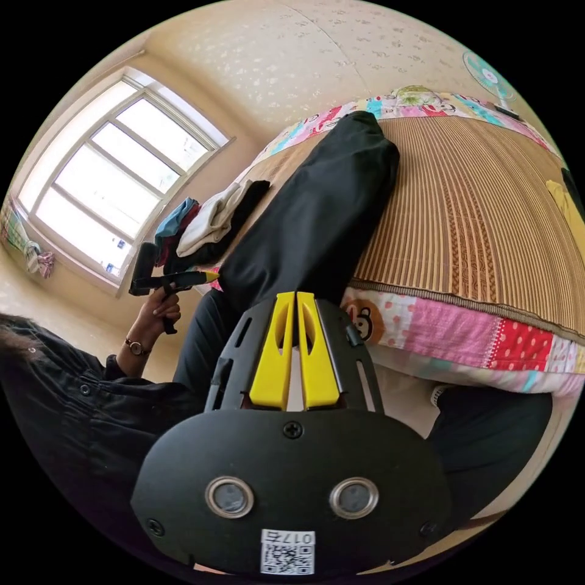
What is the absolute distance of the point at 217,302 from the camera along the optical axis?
491mm

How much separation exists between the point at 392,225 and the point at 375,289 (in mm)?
126

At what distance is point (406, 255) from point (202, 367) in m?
0.484

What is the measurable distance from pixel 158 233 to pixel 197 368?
60.4 cm

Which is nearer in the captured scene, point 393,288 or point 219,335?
point 393,288

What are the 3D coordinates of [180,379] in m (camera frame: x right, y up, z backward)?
(-0.286, -0.211, -0.362)

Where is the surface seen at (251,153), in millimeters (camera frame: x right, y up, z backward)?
(-455, 1725, -1572)

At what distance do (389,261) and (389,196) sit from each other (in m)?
0.165

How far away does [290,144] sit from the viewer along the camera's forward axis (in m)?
0.832

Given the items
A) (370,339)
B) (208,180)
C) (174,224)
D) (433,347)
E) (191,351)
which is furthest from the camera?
(208,180)

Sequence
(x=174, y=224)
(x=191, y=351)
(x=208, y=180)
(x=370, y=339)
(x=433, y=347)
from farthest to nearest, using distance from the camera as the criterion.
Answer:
(x=208, y=180) → (x=174, y=224) → (x=191, y=351) → (x=370, y=339) → (x=433, y=347)

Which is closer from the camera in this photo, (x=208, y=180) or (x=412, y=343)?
(x=412, y=343)

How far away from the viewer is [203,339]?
0.420m

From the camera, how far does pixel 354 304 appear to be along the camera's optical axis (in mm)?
241

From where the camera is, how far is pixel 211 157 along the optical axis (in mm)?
1338

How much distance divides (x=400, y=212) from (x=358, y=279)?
155 mm

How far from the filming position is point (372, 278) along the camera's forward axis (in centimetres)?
23.1

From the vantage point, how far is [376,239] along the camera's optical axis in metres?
0.253

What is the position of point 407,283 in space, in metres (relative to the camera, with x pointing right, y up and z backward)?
(0.154, 0.020, -0.192)

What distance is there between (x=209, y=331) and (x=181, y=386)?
163 millimetres

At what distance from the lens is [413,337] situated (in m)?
0.180

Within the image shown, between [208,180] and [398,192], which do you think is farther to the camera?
[208,180]

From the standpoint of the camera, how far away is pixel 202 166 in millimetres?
1317
